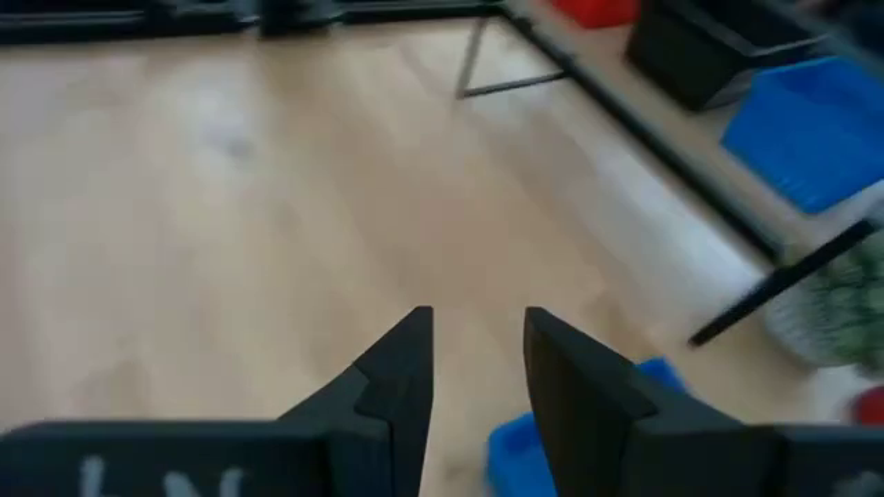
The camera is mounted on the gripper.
To come in line with the gripper, the black basket at x=705, y=42 has to travel across the image to the left.
In image terms, the vertical direction the black basket at x=705, y=42 must move to reach the blue basket at x=805, y=130 is down.
To sit at the horizontal centre of the frame, the blue basket at x=805, y=130 should move left.
